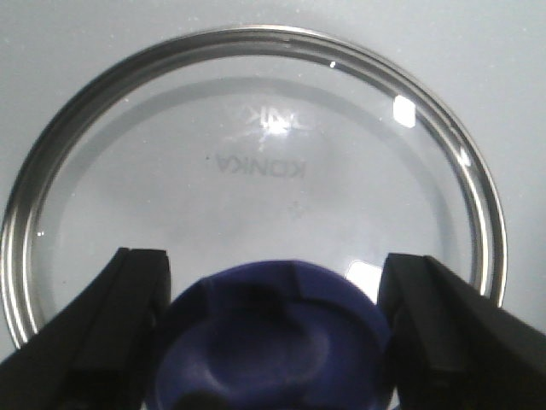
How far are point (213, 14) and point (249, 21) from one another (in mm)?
13

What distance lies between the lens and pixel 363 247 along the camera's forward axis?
0.561 feet

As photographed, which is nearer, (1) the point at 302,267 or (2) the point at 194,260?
(1) the point at 302,267

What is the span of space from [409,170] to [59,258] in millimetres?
141

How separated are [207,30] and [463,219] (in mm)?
124

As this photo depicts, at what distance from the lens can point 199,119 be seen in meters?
0.16

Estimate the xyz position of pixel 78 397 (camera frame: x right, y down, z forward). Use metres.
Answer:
(-0.032, 0.035, 0.070)

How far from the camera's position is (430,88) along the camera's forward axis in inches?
6.34

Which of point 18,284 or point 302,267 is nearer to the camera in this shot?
point 302,267

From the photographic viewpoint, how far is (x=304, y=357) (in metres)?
0.09

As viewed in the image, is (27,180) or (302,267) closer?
(302,267)

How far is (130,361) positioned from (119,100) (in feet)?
0.34

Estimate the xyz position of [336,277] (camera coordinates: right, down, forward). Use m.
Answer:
(0.014, 0.020, 0.092)

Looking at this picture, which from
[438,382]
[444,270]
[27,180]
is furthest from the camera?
[27,180]

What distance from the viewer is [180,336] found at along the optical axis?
0.295 feet

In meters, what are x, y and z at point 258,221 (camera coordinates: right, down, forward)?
(-0.006, 0.014, 0.166)

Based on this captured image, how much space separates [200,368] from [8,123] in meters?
0.12

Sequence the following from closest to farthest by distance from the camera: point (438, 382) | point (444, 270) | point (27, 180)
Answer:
point (438, 382) → point (444, 270) → point (27, 180)

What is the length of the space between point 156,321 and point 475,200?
0.435 feet

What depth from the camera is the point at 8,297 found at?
149mm

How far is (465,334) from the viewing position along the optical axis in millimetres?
81

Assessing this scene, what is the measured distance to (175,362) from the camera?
0.295 feet

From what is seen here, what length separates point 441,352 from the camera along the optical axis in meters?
0.08
